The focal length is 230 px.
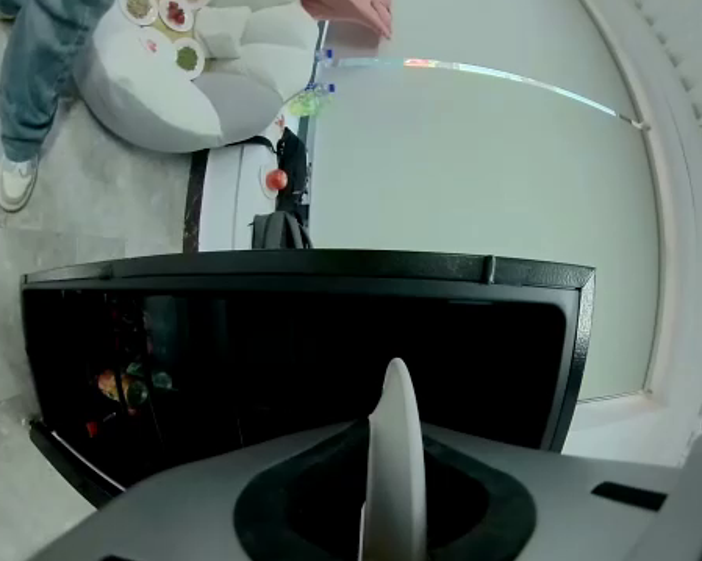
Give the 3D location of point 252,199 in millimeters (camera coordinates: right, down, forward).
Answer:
(-358, -298, 828)

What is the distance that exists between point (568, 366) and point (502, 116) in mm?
1260

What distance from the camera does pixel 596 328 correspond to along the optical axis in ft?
2.595

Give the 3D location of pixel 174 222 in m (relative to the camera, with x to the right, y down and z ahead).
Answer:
(-0.708, -0.245, 0.844)

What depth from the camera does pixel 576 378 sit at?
134 mm

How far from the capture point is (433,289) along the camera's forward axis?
0.525 ft

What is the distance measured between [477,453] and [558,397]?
16.0 cm

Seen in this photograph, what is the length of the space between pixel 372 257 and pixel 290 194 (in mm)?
889

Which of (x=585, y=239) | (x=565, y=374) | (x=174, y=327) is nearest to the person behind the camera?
(x=565, y=374)

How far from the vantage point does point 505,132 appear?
883mm

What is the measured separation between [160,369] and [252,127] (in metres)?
0.765

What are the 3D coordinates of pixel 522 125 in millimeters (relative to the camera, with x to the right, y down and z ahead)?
(794, -777, 869)

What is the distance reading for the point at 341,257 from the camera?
16.8cm

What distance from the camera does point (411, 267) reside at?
0.161 meters

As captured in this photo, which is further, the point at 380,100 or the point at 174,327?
the point at 380,100

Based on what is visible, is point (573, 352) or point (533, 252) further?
point (533, 252)

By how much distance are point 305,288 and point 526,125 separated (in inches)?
53.06

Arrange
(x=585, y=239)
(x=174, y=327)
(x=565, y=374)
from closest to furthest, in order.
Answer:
(x=565, y=374), (x=174, y=327), (x=585, y=239)

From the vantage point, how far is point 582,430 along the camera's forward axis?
615 millimetres

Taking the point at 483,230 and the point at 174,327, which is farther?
the point at 483,230

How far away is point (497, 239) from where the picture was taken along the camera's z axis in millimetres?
889

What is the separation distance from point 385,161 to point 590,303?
0.992m

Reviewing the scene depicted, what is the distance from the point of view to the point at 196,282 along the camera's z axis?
0.188m
